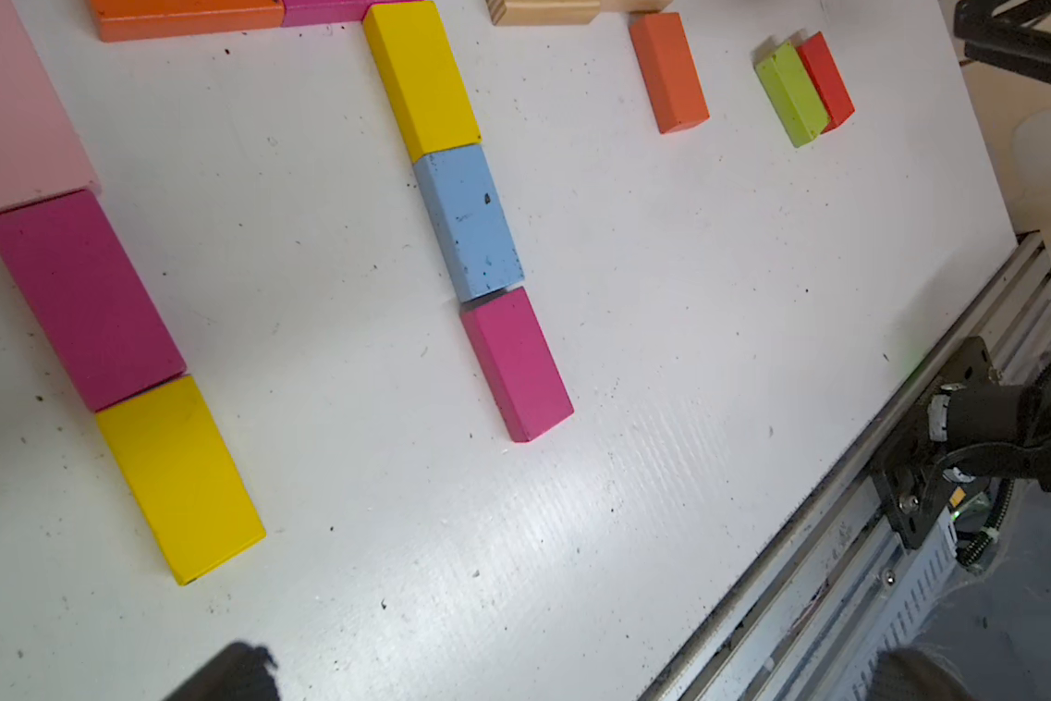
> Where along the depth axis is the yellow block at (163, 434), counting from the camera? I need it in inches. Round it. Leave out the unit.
8
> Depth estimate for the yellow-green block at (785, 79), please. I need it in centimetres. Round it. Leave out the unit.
41
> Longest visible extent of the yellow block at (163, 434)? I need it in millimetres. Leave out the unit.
57
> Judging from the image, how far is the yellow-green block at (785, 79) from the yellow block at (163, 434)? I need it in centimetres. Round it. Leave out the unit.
39
